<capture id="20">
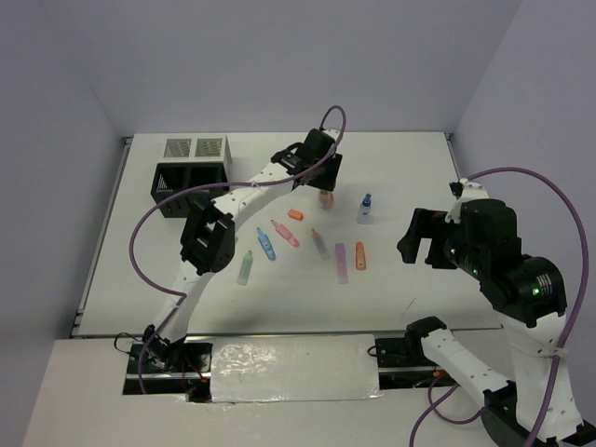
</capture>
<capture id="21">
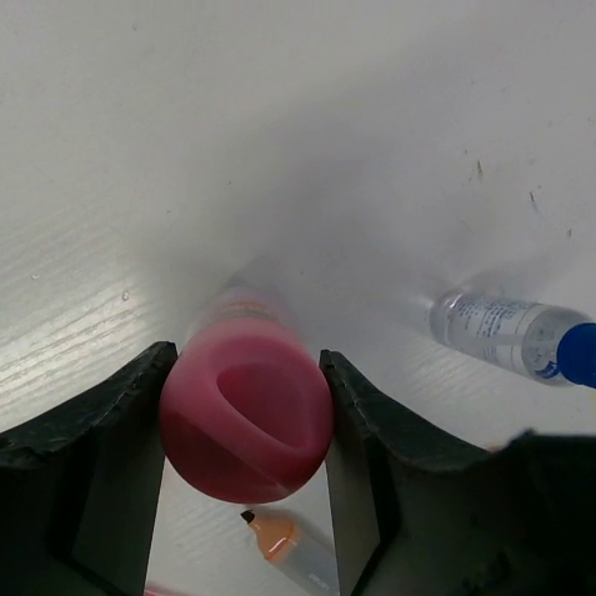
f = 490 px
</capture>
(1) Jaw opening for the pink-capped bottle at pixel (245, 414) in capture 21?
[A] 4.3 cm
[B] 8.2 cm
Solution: [A] 4.3 cm
